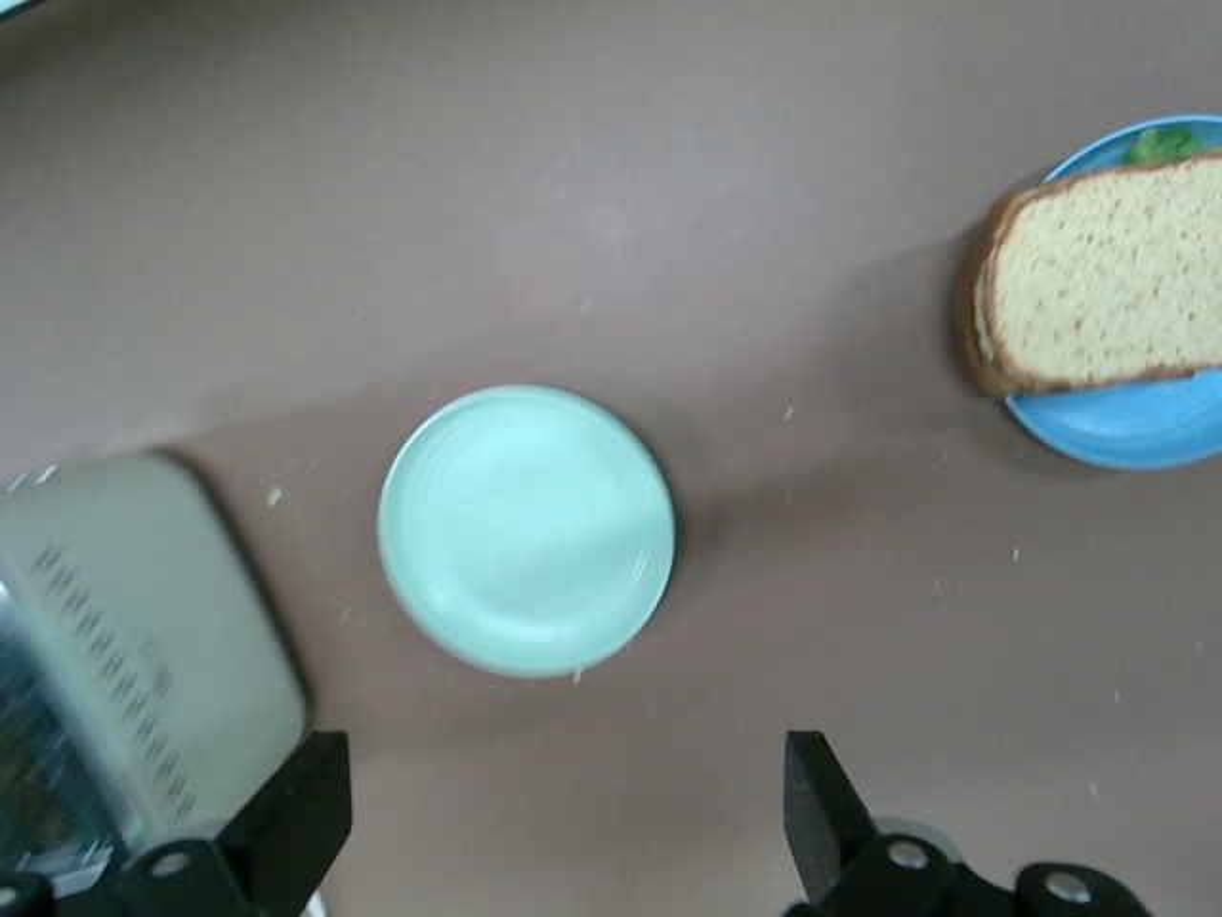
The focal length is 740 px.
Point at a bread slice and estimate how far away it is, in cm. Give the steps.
Position in the image: (1089, 287)
Opposite edges: (1081, 176), (1106, 384)
Size in the image = √((1106 - 1081)² + (384 - 176)²) = 209 px
Actual size ≈ 11.2 cm
Depth = focal length × actual size / size in the image = 740 × 11.2 / 209 = 39.7 cm
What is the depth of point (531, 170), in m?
0.46
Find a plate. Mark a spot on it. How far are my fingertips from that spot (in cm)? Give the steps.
Where the fingertips would meet: pixel (570, 746), depth ≈ 16.4 cm
Plate: pixel (524, 511), depth ≈ 50.7 cm
Forward = object depth - fingertip depth = 50.7 - 16.4 = 34.3 cm
Right of the fingertips ≈ -5.3 cm
Down from the fingertips ≈ -3.2 cm
Total distance = √(forward² + right² + down²) = √(34.3² + (-5.3)² + (-3.2)²) = 34.9 cm
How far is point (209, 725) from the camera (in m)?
0.45
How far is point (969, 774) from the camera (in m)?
0.53
